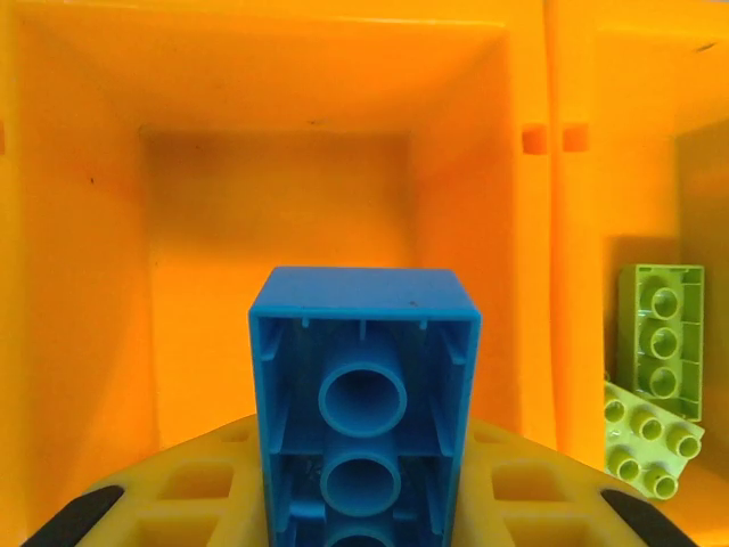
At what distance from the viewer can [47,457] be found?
0.093 metres

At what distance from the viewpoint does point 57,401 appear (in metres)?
0.097

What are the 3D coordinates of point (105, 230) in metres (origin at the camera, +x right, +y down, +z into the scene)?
(-0.070, -0.013, 0.124)

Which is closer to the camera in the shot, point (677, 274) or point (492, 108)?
point (492, 108)

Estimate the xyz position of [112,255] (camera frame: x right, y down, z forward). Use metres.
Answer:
(-0.070, -0.006, 0.128)

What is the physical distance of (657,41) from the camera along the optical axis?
0.357ft

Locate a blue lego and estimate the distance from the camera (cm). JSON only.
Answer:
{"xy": [362, 388], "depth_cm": 7.2}

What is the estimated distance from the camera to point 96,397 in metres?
0.115

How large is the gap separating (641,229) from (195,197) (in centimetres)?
18.4

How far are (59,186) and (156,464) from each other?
0.222ft

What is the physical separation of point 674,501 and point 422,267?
0.423 feet

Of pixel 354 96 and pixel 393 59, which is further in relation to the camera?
pixel 354 96

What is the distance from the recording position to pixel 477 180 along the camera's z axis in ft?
0.387

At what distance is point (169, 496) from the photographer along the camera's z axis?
2.47 inches

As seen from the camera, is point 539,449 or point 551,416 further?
point 551,416

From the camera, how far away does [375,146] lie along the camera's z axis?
17.2 cm

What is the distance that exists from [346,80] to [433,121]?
36 mm

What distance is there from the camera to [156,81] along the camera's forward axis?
0.401 ft
